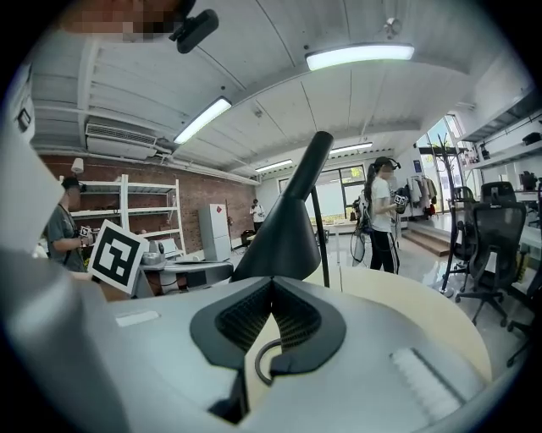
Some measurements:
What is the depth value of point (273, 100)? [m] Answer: 1.49
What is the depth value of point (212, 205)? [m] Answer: 2.72
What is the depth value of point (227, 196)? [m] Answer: 3.85
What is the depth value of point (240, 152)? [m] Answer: 2.98
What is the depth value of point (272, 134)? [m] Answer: 2.38
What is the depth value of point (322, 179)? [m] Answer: 4.34
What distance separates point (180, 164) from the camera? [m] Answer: 2.32
